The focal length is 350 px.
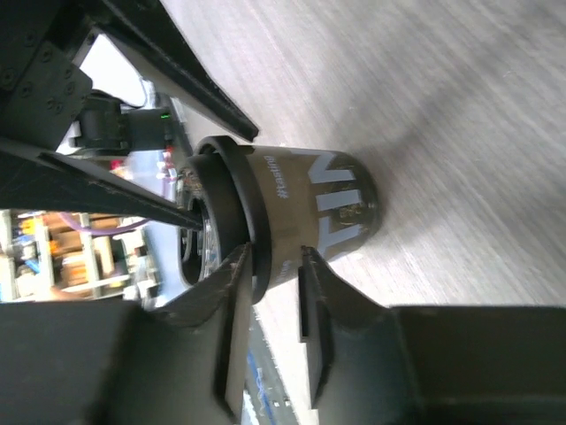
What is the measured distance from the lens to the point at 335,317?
0.233ft

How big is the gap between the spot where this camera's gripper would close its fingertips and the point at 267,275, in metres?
0.01

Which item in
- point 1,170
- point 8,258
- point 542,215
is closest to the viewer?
point 1,170

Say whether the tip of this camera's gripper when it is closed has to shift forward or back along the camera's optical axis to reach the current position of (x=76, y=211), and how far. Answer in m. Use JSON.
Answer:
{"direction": "back", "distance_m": 0.022}

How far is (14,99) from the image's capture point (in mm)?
123

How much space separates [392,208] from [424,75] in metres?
0.07

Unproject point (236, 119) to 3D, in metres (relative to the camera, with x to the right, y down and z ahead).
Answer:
(-0.022, -0.043, 0.162)

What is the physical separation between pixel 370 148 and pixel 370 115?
0.063 ft

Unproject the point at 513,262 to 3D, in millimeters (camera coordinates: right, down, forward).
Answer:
(100, 22, 150)

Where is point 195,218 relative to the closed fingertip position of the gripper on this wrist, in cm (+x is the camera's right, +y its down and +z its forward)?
(-4.0, -1.5, 1.7)

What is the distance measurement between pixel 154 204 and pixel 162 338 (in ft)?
0.37

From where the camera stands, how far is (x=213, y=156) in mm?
156

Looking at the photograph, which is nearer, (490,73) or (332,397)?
(332,397)

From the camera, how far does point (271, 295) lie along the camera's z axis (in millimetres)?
351

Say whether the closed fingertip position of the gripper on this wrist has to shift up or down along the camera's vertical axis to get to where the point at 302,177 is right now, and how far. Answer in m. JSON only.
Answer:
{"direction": "up", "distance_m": 0.034}

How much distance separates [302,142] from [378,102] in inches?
3.14

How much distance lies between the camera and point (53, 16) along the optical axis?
0.395ft

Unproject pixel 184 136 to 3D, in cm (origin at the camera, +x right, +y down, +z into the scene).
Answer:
(-14.6, -11.0, 50.5)

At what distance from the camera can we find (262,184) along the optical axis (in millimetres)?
146

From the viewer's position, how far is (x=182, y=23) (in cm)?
45.0

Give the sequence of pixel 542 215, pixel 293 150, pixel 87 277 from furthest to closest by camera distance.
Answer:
1. pixel 87 277
2. pixel 293 150
3. pixel 542 215

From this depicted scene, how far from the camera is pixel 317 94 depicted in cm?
24.4

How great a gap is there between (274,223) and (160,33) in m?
0.08

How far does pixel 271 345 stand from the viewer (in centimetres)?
36.8

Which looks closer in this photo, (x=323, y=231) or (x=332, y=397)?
(x=332, y=397)

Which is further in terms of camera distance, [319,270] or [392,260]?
[392,260]

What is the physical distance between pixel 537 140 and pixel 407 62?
7.5 centimetres
